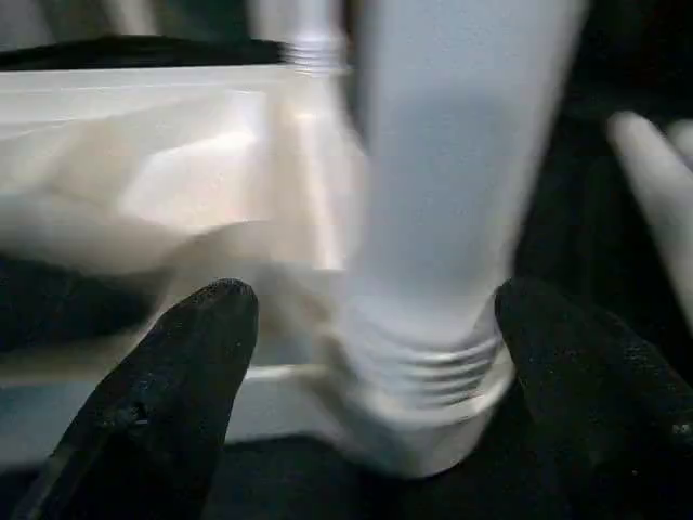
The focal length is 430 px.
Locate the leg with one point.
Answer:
(433, 368)

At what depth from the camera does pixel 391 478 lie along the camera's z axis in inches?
6.46

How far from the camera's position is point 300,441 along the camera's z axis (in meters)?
0.174
